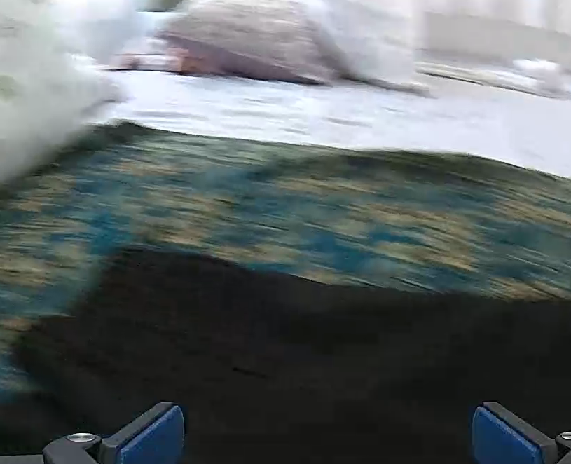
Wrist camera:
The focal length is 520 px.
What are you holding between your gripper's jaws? Nothing appears to be held
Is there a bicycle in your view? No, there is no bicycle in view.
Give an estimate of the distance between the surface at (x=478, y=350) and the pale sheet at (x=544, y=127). About 688mm.
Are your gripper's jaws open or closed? Your gripper's jaws are open, with a wide gap between them.
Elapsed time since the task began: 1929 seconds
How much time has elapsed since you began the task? 1929 seconds have elapsed since the task began.
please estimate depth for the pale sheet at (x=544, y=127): Close to 827mm.
